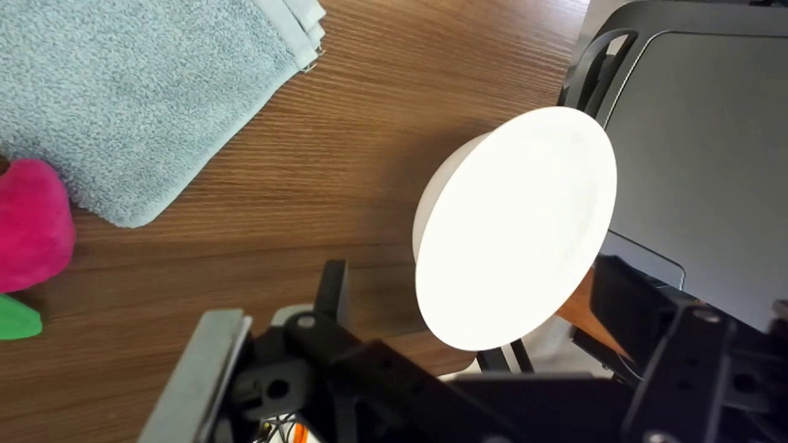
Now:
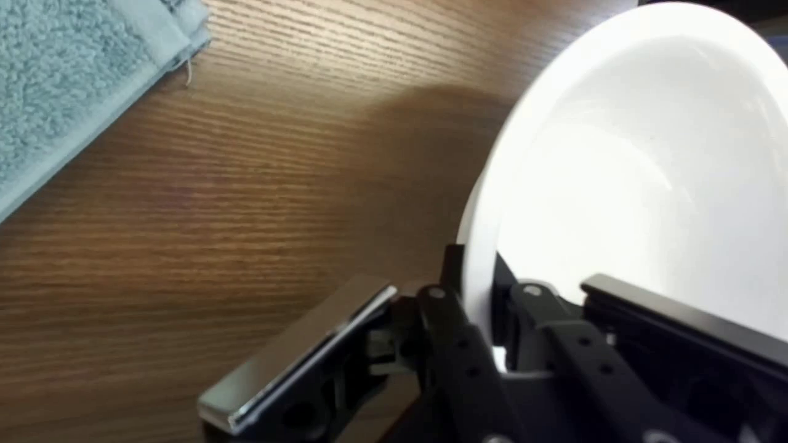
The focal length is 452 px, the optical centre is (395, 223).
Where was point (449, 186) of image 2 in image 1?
[443, 133]
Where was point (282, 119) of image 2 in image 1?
[352, 91]
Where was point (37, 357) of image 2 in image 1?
[219, 220]
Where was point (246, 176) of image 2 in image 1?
[329, 125]
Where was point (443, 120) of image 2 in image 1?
[445, 91]
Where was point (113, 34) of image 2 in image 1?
[280, 52]
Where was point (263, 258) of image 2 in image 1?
[333, 173]
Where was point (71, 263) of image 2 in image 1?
[238, 171]
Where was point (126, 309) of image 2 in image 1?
[262, 198]
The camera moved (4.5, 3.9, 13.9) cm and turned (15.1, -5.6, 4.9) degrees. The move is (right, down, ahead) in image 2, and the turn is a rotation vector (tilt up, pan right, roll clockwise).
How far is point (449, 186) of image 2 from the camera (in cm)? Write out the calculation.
Same point in image 1: (443, 133)
Lens distortion: small
Corrected for the turn = (443, 133) rotated by (-15.1, 5.6, -4.9) degrees = (484, 247)
Shift in y = 247 − 186 = 61 px
Pixels from centre = 247 − 223 = 24 px
Depth = (focal length × move down − pixels from centre × move ahead) ÷ shift = (452 × 3.9 − 24 × 13.9) ÷ 61 = (1762.8 − 333.6) ÷ 61 = 1429.2 ÷ 61 = 23.4 cm
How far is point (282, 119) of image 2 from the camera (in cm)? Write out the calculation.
Same point in image 1: (352, 91)
Lens distortion: small
Corrected for the turn = (352, 91) rotated by (-15.1, 5.6, -4.9) degrees = (392, 216)
Shift in x = 392 − 282 = 110 px
Pixels from centre = 392 − 395 = -3 px
Depth = (focal length × move right − pixels from centre × move ahead) ÷ shift = (452 × 4.5 − (-3) × 13.9) ÷ 110 = (2034 − (-41.7)) ÷ 110 = 2075.7 ÷ 110 = 18.9 cm
